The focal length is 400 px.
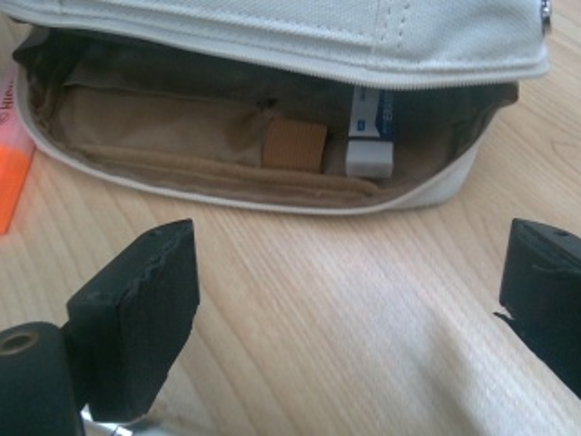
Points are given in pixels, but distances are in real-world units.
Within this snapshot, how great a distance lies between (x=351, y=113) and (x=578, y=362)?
0.12 metres

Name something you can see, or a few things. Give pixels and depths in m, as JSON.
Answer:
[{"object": "small brown block", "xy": [295, 142], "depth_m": 0.166}, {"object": "white eraser", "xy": [373, 137], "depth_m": 0.156}]

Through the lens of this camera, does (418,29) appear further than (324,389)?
No

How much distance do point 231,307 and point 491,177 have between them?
118 millimetres

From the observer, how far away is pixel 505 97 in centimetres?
14.5

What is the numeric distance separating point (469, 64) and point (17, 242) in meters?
0.19

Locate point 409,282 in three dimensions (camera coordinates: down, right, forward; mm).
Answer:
(24, 44, 144)

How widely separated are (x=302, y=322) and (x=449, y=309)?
0.05 m

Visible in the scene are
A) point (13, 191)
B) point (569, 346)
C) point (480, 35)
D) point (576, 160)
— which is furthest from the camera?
point (13, 191)

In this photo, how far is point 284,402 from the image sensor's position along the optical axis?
0.13 meters

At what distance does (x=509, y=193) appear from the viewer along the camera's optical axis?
6.09 inches

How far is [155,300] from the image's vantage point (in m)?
0.07

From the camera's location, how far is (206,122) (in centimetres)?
19.1

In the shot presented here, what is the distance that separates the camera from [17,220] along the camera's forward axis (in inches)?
7.31

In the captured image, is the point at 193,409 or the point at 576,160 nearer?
the point at 193,409

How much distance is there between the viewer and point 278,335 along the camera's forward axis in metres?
0.14

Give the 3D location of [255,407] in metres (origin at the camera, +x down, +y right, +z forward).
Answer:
(0.064, -0.012, 0.133)

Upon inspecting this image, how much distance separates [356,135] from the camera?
0.16m
